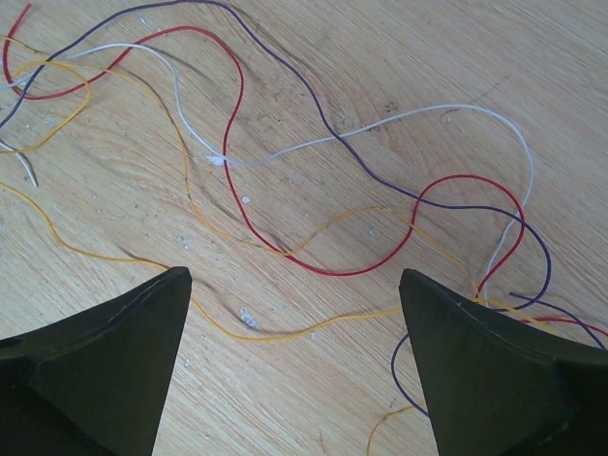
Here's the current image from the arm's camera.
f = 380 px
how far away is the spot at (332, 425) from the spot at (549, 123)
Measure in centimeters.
26.7 centimeters
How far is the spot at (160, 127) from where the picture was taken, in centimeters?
27.9 centimeters
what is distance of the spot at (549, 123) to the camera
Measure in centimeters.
27.4 centimeters
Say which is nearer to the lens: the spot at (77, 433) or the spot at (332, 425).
The spot at (77, 433)
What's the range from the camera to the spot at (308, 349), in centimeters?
26.7 centimeters
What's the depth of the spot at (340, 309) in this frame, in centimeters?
26.8 centimeters
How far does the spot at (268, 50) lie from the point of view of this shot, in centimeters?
26.2 centimeters
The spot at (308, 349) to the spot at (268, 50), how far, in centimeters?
20.9 centimeters
